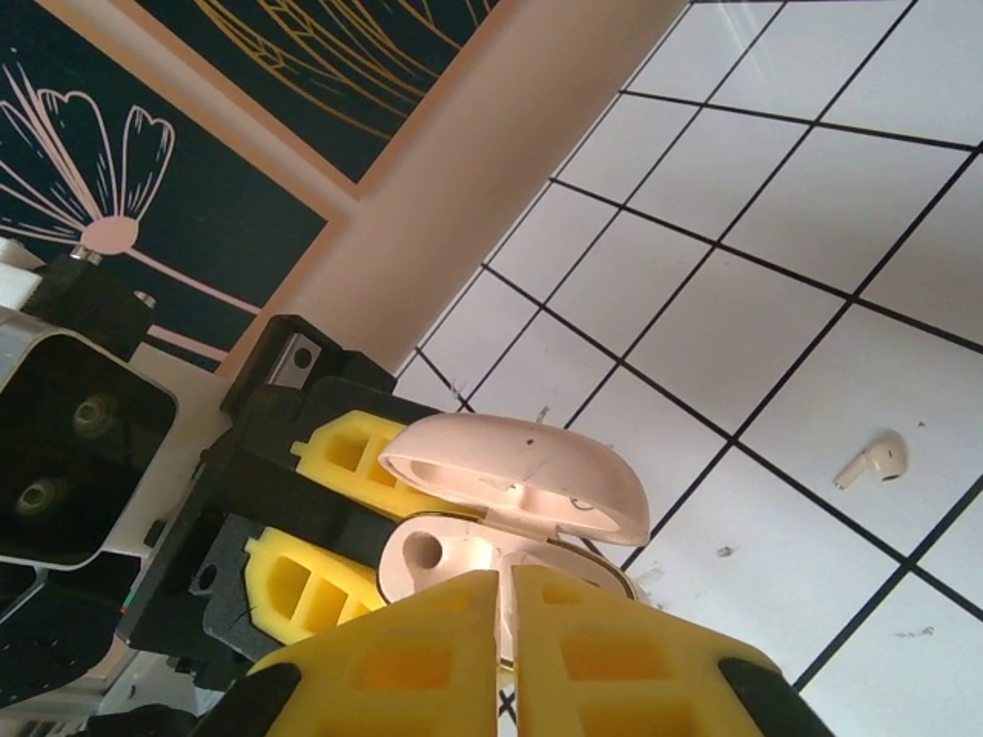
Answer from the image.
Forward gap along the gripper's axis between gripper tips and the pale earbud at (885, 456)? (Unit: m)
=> 0.165 m.
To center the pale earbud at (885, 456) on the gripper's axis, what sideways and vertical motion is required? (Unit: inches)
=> Right by 7.1 in, then down by 3.4 in.
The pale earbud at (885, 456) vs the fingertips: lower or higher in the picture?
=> Higher.
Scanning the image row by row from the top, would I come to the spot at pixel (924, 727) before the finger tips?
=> No.
